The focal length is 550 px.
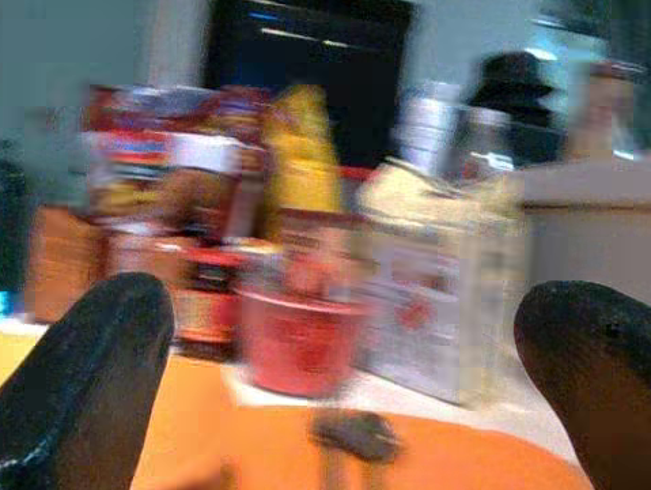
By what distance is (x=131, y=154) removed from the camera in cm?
54.5

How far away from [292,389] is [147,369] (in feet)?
1.271

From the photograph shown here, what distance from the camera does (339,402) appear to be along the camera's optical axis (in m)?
0.469

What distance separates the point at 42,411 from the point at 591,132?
2.032ft

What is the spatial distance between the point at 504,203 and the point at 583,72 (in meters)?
0.224

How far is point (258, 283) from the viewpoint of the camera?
1.714ft

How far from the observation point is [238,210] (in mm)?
556

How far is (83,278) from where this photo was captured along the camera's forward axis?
0.541 metres

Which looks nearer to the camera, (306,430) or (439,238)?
(306,430)

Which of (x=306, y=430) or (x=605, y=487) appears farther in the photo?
(x=306, y=430)

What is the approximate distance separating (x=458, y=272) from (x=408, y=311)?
6.7 centimetres

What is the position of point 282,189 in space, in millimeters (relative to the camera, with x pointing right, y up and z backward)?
(-46, 57, -570)

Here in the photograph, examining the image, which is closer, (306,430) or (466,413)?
(306,430)

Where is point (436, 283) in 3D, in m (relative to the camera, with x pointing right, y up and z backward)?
(0.100, -0.035, -0.497)

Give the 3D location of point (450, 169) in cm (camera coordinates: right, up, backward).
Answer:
(13.7, 8.2, -60.8)

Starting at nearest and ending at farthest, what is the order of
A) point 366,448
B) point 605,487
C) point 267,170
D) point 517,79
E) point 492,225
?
point 605,487, point 366,448, point 492,225, point 267,170, point 517,79

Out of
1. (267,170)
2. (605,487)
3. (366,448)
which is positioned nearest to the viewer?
(605,487)

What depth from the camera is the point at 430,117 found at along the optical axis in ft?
2.455

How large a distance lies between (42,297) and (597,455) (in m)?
0.567

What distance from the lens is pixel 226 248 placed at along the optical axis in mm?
552

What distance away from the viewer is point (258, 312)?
46.0 centimetres

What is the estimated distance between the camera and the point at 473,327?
0.490m

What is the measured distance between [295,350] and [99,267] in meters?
0.228
